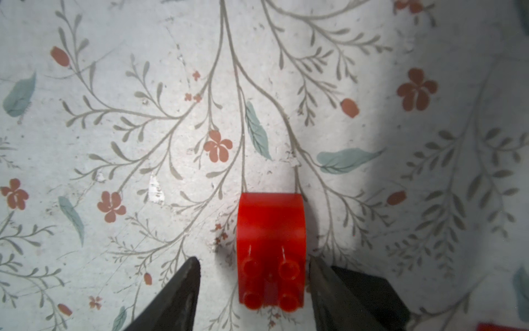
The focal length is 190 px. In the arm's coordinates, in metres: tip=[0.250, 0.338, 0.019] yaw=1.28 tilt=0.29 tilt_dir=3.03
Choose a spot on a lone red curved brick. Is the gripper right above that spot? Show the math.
Lone red curved brick: at (270, 226)
Where the gripper would land: (257, 268)
Gap right in the picture ≈ 0.006 m
Gap up in the picture ≈ 0.026 m
Picture right, in the arm's axes = (cos(yaw), sin(yaw)) = (cos(1.28), sin(1.28)) = (0.287, 0.958)
Picture up, in the arm's axes = (-sin(yaw), cos(yaw)) = (-0.958, 0.287)
Move = gap right · picture right + gap up · picture up = 0.006 · (0.287, 0.958) + 0.026 · (-0.958, 0.287) = (-0.023, 0.013) m
Target = tip + move = (0.250, 0.338) + (-0.023, 0.013) = (0.227, 0.351) m
Length of the move = √((-0.023)² + 0.013²) = 0.026 m
Lined up (within 0.02 m)? 0.026 ≥ 0.02, so no
